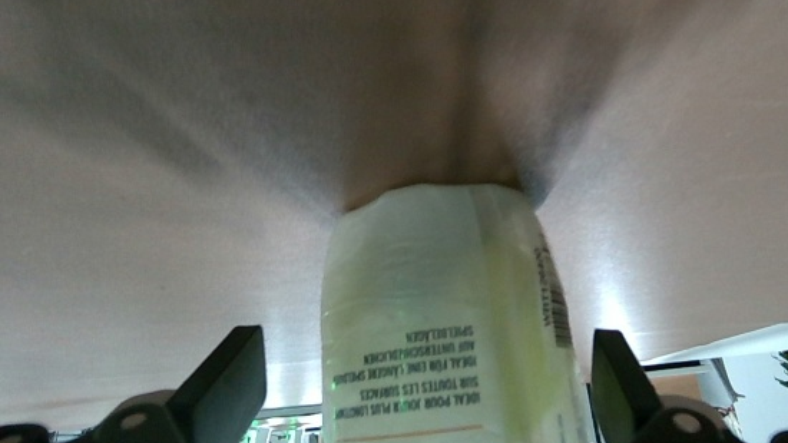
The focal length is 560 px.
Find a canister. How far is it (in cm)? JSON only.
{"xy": [444, 344], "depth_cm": 13.4}
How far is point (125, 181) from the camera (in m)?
0.140
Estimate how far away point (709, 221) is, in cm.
22.6
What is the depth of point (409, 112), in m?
0.123
